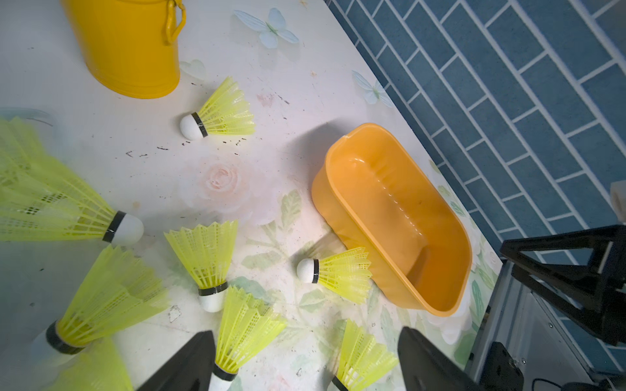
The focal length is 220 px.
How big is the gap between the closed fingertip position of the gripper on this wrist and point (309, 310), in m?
0.173

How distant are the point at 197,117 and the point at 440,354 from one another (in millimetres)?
275

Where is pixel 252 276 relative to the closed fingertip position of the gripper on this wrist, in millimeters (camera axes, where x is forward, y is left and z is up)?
(145, 60, -20)

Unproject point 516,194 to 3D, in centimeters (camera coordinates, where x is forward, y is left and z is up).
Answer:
(44.5, -42.8, 2.6)

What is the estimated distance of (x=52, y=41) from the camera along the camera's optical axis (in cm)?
22.7

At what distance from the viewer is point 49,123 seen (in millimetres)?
204

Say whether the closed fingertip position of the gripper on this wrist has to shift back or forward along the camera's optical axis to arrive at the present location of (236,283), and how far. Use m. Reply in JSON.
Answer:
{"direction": "forward", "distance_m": 0.136}

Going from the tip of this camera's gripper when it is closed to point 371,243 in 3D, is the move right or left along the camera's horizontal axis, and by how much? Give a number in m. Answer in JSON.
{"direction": "right", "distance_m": 0.075}

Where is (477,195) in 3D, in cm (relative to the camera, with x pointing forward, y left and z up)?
(49.3, -38.5, 2.5)

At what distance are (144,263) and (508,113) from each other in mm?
593

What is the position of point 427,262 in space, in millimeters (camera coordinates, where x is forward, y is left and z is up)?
(360, -199, -86)

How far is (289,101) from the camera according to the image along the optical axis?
1.152ft

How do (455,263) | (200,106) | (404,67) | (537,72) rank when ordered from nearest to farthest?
(200,106) → (455,263) → (537,72) → (404,67)

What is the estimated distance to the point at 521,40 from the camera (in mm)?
353

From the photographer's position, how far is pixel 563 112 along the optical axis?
14.07 inches

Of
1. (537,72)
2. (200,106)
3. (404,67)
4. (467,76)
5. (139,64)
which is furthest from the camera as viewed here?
(404,67)

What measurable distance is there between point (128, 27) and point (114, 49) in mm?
26

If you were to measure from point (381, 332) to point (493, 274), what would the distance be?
0.332 meters

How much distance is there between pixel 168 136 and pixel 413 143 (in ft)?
1.502

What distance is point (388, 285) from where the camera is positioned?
11.01 inches

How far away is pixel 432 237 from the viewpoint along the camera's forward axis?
371 mm

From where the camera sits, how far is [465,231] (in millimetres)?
329

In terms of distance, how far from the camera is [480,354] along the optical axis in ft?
1.150

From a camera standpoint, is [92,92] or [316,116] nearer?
[92,92]

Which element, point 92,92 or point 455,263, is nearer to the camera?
point 92,92

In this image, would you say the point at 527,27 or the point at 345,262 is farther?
the point at 527,27

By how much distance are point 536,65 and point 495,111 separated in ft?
0.248
